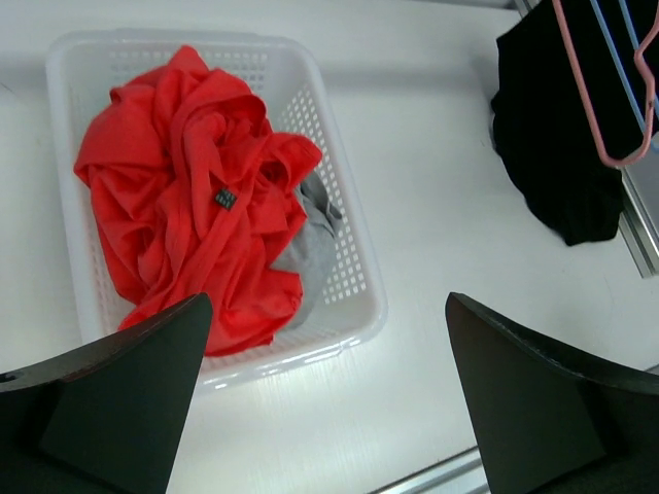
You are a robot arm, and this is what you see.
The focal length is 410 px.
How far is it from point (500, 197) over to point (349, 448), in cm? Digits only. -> 43.8
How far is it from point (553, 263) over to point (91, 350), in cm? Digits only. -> 67.9
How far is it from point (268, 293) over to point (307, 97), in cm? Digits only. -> 24.1
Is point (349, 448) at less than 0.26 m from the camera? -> no
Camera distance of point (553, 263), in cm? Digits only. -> 63.6
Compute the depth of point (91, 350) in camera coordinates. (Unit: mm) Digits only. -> 91
